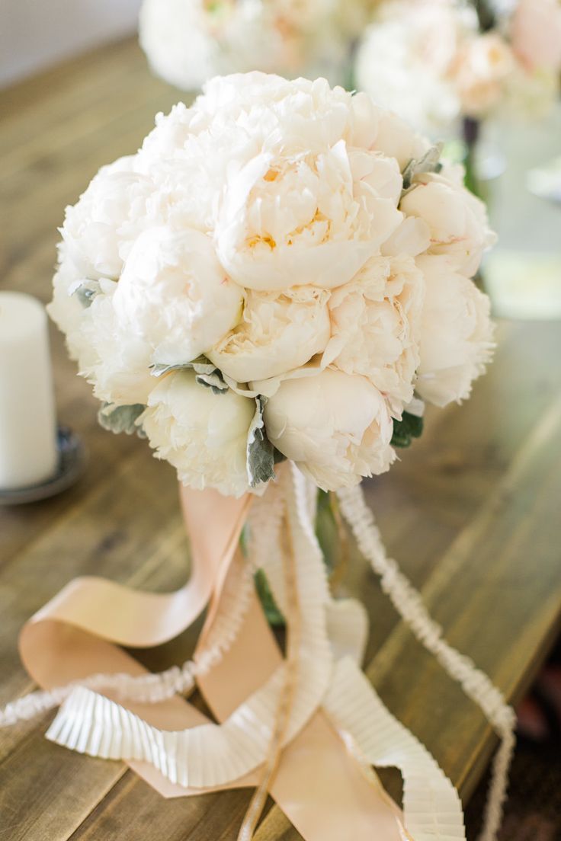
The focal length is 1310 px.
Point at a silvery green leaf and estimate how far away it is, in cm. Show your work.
Location: (259, 448)
Opposite edges: (258, 397), (260, 484)
Apparent size = √((260 - 258)² + (484 - 397)²) = 87 px
True size ≈ 5.1 cm
Depth = focal length · true size / apparent size = 1310 · 5.1 / 87 = 76.8 cm
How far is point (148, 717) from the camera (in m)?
0.910
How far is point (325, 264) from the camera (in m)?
0.723
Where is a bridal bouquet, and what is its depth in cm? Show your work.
Location: (276, 284)
Opposite edges: (54, 318), (481, 254)
Apparent size = √((481 - 54)² + (318 - 254)²) = 432 px
True size ≈ 24.9 cm
Depth = focal length · true size / apparent size = 1310 · 24.9 / 432 = 75.5 cm
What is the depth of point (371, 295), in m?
0.748
